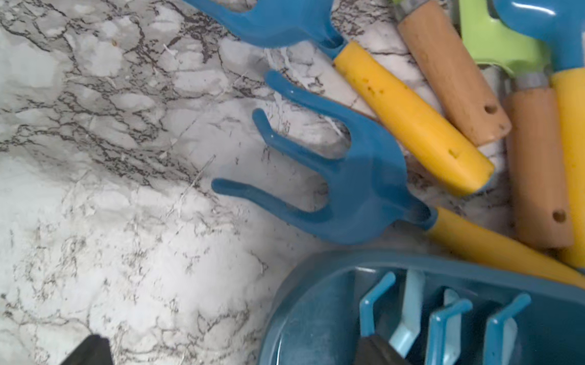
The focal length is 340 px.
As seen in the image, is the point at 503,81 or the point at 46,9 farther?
the point at 503,81

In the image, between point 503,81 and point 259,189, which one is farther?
point 503,81

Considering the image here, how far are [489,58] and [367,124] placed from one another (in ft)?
0.258

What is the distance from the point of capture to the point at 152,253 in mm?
191

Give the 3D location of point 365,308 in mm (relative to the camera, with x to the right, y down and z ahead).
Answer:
(35, 60, 192)

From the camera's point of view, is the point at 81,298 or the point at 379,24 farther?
the point at 379,24

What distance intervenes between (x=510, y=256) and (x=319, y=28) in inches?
5.84

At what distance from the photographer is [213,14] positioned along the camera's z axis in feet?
0.599

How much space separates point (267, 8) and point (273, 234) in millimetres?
121

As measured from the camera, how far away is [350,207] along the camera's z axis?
0.197m

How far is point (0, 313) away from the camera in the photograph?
0.176m

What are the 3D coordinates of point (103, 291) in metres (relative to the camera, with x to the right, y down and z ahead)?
(-0.110, 0.060, 0.186)

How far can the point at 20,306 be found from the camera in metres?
0.178

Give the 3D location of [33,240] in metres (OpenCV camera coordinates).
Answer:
(-0.152, 0.033, 0.179)

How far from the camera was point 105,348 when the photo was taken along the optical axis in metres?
0.089

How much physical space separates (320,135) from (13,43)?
0.637 ft

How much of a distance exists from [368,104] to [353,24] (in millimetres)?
50

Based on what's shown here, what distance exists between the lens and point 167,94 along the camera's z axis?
19.2 cm

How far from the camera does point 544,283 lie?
0.527 ft

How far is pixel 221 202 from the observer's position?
0.198 meters

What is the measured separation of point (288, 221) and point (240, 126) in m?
0.058
